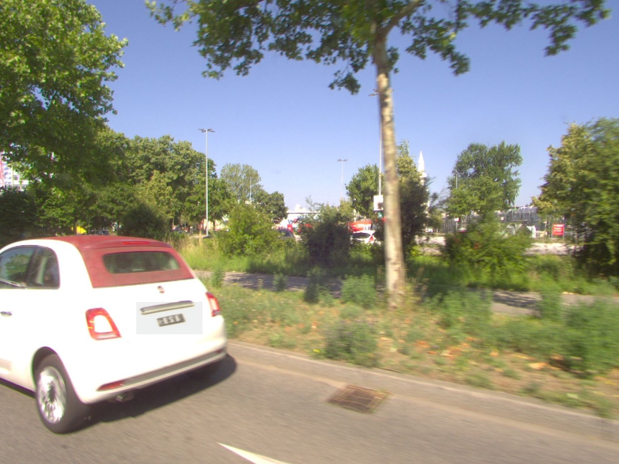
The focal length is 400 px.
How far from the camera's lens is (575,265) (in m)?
11.1

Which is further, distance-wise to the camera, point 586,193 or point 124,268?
point 586,193

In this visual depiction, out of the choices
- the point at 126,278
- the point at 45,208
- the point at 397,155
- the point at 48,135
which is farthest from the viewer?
the point at 45,208

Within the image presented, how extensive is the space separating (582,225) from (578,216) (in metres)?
0.94

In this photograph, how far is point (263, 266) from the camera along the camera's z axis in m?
15.6

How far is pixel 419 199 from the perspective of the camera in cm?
1344

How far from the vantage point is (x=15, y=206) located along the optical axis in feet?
92.8

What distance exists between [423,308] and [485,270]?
515 cm

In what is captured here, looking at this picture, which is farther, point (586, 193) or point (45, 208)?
point (45, 208)

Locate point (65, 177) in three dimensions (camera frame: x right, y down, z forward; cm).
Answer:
(-868, -186, 1421)

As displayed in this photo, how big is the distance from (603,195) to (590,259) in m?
3.18

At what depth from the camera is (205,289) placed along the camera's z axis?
11.6 ft

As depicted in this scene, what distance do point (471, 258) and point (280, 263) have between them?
6675 mm

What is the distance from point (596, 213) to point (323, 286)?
6365mm

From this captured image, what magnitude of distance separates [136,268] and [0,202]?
32251 millimetres

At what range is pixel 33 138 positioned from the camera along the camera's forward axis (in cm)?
1263

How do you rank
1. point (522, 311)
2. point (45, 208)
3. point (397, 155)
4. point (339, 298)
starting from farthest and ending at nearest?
point (45, 208), point (339, 298), point (522, 311), point (397, 155)

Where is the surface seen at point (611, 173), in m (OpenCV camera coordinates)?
(6.68, -1.25, 8.77)

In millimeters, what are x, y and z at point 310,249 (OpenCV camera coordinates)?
(44, 650, 15703)

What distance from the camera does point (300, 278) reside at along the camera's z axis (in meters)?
13.8

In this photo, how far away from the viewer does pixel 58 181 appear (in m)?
13.9

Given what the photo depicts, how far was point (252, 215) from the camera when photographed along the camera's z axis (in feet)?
57.9
